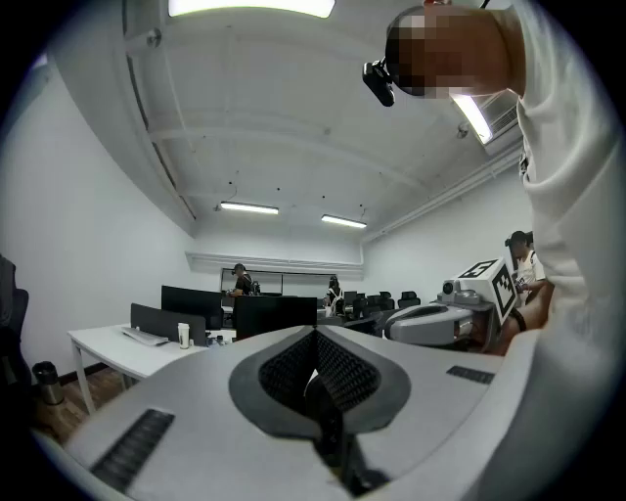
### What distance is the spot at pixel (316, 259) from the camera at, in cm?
472.1 cm.

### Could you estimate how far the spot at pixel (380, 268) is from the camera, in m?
4.096 m.

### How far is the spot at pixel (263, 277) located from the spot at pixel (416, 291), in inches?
168.1 in.

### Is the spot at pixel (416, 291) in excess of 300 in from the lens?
No.

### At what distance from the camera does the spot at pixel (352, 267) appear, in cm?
481.0 cm.

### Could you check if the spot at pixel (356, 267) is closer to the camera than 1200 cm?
Yes.

